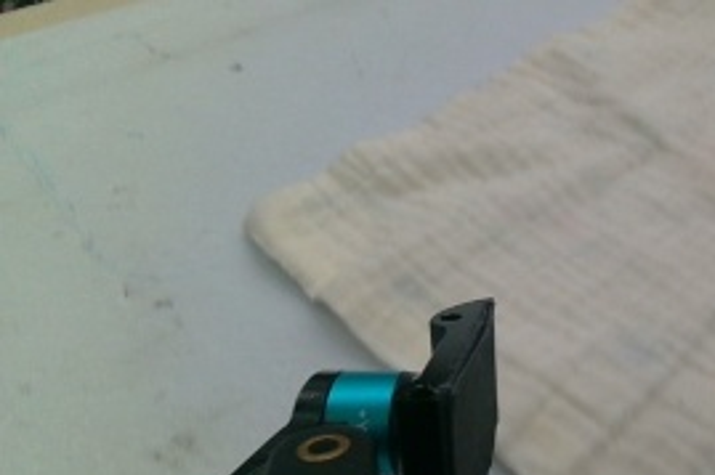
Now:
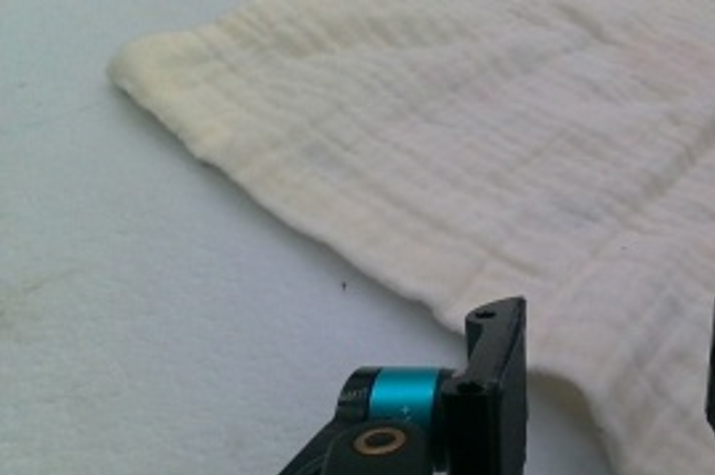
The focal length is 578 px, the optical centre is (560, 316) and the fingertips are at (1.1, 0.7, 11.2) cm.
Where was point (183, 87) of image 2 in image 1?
[301, 235]
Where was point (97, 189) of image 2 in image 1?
[235, 335]
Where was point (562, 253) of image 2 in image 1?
[621, 394]
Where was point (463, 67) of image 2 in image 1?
[540, 197]
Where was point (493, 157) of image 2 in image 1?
[565, 290]
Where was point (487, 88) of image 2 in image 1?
[561, 216]
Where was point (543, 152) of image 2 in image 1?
[612, 284]
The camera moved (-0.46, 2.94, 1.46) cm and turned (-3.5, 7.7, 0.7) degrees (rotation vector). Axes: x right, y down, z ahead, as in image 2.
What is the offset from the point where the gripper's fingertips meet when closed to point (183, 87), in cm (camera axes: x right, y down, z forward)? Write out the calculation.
Match in image 1: (301, 235)
Lens distortion: small
Corrected for the turn = (301, 235) rotated by (3.5, -7.7, -0.7) degrees = (196, 195)
Shift in y = 195 − 87 = 108 px
Pixels from centre = 195 − 316 = -121 px
Depth = (focal length × move down − pixels from centre × move ahead) / shift = (578 × 2.94 − (-121) × 1.46) / 108 = (1699.32 − (-176.66)) / 108 = 1875.98 / 108 = 17.4 cm
Right of the camera ≈ -11.5 cm
Down from the camera ≈ -7.0 cm
Offset = (right, down, depth) − fingertips = (-11.5, -7.0, 17.4) − (1.1, 0.7, 11.2) = (-12.6, -7.7, 6.2) cm
Between the fingers? no
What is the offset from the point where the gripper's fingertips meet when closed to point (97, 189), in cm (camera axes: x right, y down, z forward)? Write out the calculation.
Match in image 1: (235, 335)
Lens distortion: small
Corrected for the turn = (235, 335) rotated by (3.5, -7.7, -0.7) degrees = (124, 305)
Shift in y = 305 − 189 = 116 px
Pixels from centre = 305 − 316 = -11 px
Depth = (focal length × move down − pixels from centre × move ahead) / shift = (578 × 2.94 − (-11) × 1.46) / 116 = (1699.32 − (-16.06)) / 116 = 1715.38 / 116 = 14.8 cm
Right of the camera ≈ -12.0 cm
Down from the camera ≈ -3.3 cm
Offset = (right, down, depth) − fingertips = (-12.0, -3.3, 14.8) − (1.1, 0.7, 11.2) = (-13.1, -4.0, 3.6) cm
Between the fingers? no
